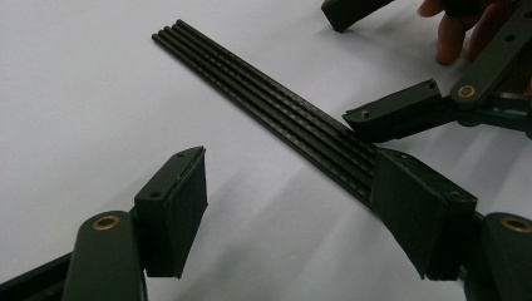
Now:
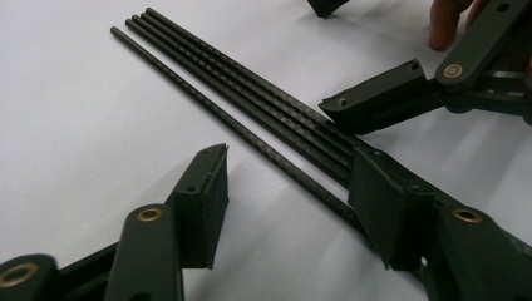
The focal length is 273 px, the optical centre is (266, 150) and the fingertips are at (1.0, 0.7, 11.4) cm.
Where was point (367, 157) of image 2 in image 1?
[394, 161]
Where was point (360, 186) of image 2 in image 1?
[386, 191]
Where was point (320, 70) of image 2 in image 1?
[339, 82]
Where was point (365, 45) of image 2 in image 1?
[379, 60]
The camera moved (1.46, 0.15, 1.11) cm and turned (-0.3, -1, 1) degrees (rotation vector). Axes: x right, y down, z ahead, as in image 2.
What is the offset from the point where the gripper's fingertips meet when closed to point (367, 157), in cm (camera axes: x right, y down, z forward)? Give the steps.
Same point in image 1: (394, 161)
Lens distortion: small
Corrected for the turn = (394, 161) rotated by (0.3, 1, -1) degrees = (400, 157)
Shift in x = 400 - 367 = 33 px
Pixels from centre = 400 - 266 = 134 px
Depth = (focal length · move right - pixels from centre · move ahead) / shift = (273 · 1.46 - 134 · 1.11) / 33 = (398.58 - 148.74) / 33 = 249.84 / 33 = 7.6 cm
Right of the camera = (x - centre x) · depth / focal length = (367 - 266) · 7.6 / 273 = 2.8 cm
Down from the camera = (y - centre y) · depth / focal length = (157 - 150) · 7.6 / 273 = 0.2 cm
Offset = (right, down, depth) - fingertips = (2.8, 0.2, 7.6) - (1.0, 0.7, 11.4) = (1.8, -0.5, -3.8) cm
Between the fingers? maybe
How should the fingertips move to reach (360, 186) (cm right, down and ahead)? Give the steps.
Same point in image 1: (386, 191)
Lens distortion: small
Corrected for the turn = (386, 191) rotated by (0.3, 1, -1) degrees = (392, 188)
Shift in x = 392 - 360 = 32 px
Pixels from centre = 392 - 266 = 126 px
Depth = (focal length · move right - pixels from centre · move ahead) / shift = (273 · 1.46 - 126 · 1.11) / 32 = (398.58 - 139.86) / 32 = 258.72 / 32 = 8.1 cm
Right of the camera = (x - centre x) · depth / focal length = (360 - 266) · 8.1 / 273 = 2.8 cm
Down from the camera = (y - centre y) · depth / focal length = (186 - 150) · 8.1 / 273 = 1.1 cm
Offset = (right, down, depth) - fingertips = (2.8, 1.1, 8.1) - (1.0, 0.7, 11.4) = (1.8, 0.4, -3.3) cm
Between the fingers? maybe
